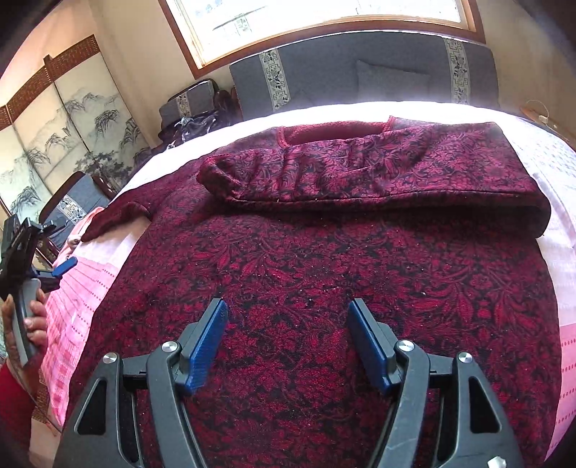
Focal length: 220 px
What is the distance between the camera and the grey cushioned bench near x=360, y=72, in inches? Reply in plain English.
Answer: Along the camera's viewing axis, the grey cushioned bench near x=360, y=72 is 31.3in out.
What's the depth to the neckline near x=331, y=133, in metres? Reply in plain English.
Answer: The depth of the neckline near x=331, y=133 is 0.278m.
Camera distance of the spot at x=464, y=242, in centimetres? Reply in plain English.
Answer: The depth of the spot at x=464, y=242 is 13.1cm.
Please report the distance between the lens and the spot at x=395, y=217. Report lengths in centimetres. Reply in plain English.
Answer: Measured from the camera, the spot at x=395, y=217 is 16.4cm away.
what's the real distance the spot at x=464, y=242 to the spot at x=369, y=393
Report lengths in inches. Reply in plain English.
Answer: A straight line from the spot at x=464, y=242 to the spot at x=369, y=393 would be 5.1in long.
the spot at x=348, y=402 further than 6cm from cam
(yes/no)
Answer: Yes.
